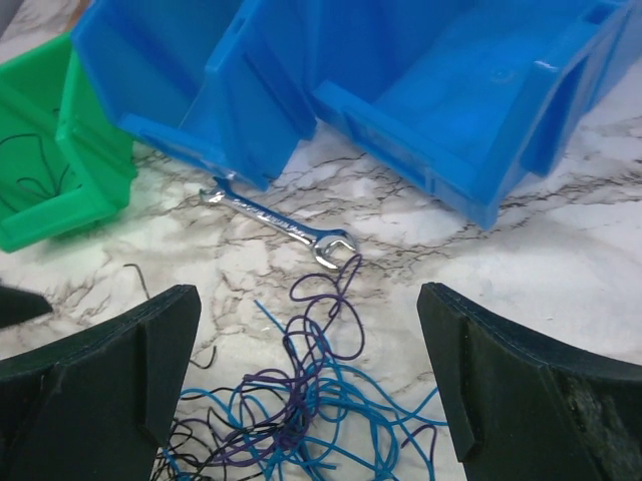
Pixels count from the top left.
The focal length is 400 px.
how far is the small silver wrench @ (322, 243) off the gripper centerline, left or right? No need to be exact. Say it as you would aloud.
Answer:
Right: six millimetres.
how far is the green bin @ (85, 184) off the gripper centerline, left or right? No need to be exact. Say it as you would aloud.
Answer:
Left: one hundred eighty-three millimetres.
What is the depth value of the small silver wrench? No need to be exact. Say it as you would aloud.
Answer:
Two hundred seventy-six millimetres.
